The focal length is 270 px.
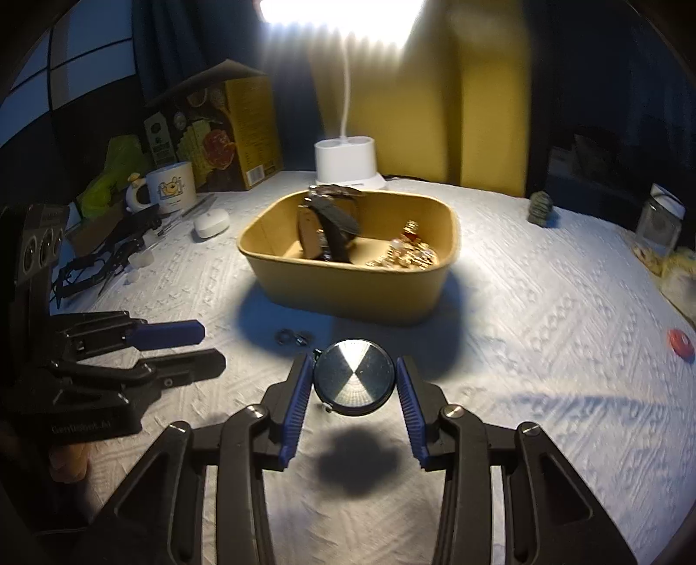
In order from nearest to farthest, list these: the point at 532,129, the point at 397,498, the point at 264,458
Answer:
the point at 264,458, the point at 397,498, the point at 532,129

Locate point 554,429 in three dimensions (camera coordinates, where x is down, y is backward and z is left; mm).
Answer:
(84, -110, -124)

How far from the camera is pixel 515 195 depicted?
13.65 inches

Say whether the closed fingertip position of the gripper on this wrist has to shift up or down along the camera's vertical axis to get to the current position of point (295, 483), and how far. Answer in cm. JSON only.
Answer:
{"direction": "down", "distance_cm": 6.7}

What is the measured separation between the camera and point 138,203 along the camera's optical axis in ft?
1.20

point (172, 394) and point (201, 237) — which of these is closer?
point (172, 394)

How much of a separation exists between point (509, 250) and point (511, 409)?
17.7 cm

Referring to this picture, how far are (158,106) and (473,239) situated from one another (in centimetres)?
62.9

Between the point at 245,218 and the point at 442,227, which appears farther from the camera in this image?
the point at 245,218

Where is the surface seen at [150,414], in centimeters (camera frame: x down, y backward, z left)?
(9.2, -14.0, 15.0)

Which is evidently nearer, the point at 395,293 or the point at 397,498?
the point at 397,498

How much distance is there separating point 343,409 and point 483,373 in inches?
3.91

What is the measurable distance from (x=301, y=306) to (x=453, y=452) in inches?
6.28

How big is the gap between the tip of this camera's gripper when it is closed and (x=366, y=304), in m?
0.06

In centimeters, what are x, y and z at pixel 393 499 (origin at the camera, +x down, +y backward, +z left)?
(10.6, -10.3, -2.1)

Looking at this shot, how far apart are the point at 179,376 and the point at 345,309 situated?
118mm

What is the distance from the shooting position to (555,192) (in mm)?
379

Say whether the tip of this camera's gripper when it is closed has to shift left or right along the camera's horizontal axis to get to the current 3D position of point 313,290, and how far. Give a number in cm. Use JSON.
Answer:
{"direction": "left", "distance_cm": 2.8}

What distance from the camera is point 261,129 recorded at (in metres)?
0.41

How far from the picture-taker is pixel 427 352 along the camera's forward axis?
170 millimetres

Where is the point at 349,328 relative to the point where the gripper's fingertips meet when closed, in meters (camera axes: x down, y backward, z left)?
(-0.009, -0.062, 0.003)

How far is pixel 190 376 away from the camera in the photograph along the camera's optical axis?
0.12 meters

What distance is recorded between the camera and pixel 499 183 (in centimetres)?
34.7

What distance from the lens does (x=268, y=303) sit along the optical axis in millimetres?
218

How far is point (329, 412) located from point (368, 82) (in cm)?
43.0

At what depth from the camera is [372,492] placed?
10.8cm

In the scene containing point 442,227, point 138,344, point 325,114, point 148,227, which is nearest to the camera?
point 138,344
